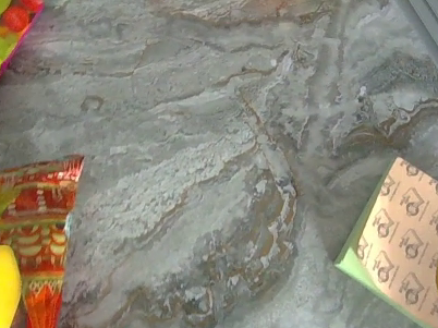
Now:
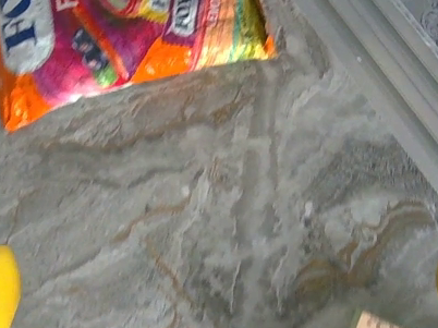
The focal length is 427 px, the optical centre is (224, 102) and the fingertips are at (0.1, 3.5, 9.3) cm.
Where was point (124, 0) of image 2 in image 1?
out of view
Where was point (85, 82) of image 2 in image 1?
out of view
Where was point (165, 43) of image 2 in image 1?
out of view
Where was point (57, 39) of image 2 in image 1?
out of view
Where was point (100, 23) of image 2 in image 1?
out of view
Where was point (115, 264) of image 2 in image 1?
[214, 101]
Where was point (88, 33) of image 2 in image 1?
out of view
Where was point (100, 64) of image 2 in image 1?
out of view
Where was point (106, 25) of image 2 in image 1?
out of view
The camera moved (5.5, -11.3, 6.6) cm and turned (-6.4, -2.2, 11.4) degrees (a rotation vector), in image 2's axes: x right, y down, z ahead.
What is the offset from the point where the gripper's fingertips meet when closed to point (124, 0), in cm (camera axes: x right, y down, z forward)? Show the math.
In image 1: out of view, so can't triangulate
Estimated depth ≈ 21.4 cm
Right of the camera = (x - centre x) * depth / focal length = (124 - 224) * 21.4 / 427 = -5.0 cm
Down from the camera = (y - centre y) * depth / focal length = (0 - 102) * 21.4 / 427 = -5.1 cm
Offset = (right, down, depth) - fingertips = (-5.0, -5.1, 21.4) - (0.1, 3.5, 9.3) = (-5.1, -8.6, 12.1) cm
Would the fingertips close on that exact spot? no
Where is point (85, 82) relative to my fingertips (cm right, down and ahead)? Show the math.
In image 1: out of view, so can't triangulate
Estimated depth ≈ 21.1 cm
Right of the camera = (x - centre x) * depth / focal length = (85 - 224) * 21.1 / 427 = -6.9 cm
Down from the camera = (y - centre y) * depth / focal length = (82 - 102) * 21.1 / 427 = -1.0 cm
Offset = (right, down, depth) - fingertips = (-6.9, -1.0, 21.1) - (0.1, 3.5, 9.3) = (-7.0, -4.5, 11.8) cm
Would the fingertips close on that exact spot? no
